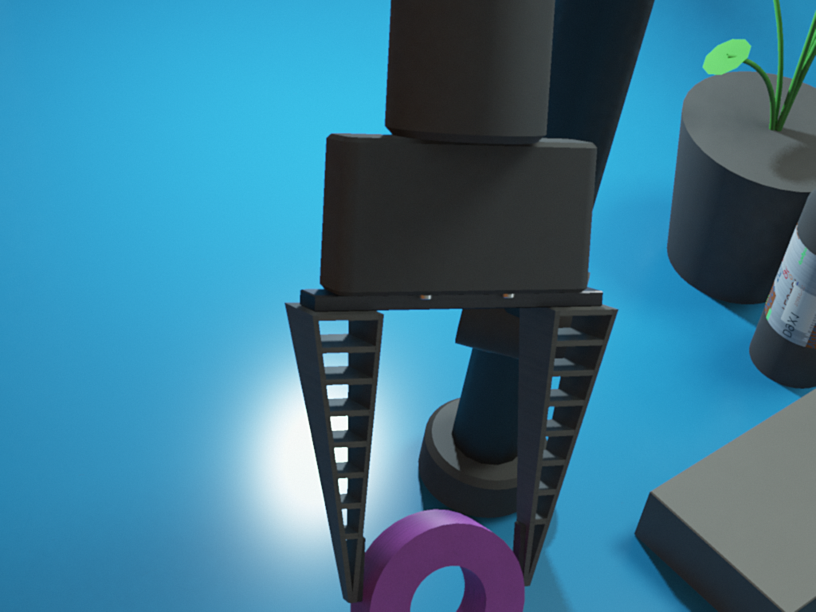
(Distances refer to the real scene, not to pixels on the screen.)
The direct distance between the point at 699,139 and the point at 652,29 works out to 0.4 metres.
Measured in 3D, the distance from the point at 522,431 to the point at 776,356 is 0.6 metres.
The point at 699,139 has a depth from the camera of 1.2 metres.
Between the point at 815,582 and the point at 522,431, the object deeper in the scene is the point at 815,582.
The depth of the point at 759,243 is 1.2 metres.
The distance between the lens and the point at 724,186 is 1.2 metres.
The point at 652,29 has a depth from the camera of 1.5 metres.
